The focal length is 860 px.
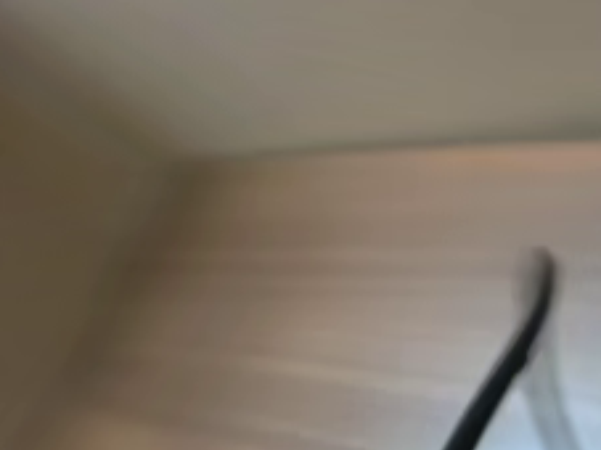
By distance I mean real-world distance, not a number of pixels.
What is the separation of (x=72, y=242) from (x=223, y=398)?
0.283m

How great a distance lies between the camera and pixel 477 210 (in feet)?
1.952

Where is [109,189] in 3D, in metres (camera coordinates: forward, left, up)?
(0.910, 0.188, 0.034)

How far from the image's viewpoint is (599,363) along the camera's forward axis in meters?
0.455

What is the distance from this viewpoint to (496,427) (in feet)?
1.581

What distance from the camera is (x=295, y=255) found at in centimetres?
73.1

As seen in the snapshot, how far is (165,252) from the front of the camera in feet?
2.983

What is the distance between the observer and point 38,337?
34.54 inches

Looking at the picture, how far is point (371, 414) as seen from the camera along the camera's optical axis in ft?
1.841

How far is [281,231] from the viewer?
76.9cm

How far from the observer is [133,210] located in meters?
0.923

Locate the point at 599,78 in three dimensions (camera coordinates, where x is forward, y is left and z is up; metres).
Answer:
(0.504, -0.180, 0.088)

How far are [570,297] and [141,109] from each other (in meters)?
0.556

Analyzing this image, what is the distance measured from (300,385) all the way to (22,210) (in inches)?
14.70

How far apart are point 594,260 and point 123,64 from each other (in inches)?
21.14

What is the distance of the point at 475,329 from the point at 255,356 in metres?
0.218

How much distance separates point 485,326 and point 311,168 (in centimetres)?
30.0

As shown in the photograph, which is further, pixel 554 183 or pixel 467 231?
pixel 467 231

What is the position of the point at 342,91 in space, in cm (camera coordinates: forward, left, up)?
(69.3, -3.7, 10.5)
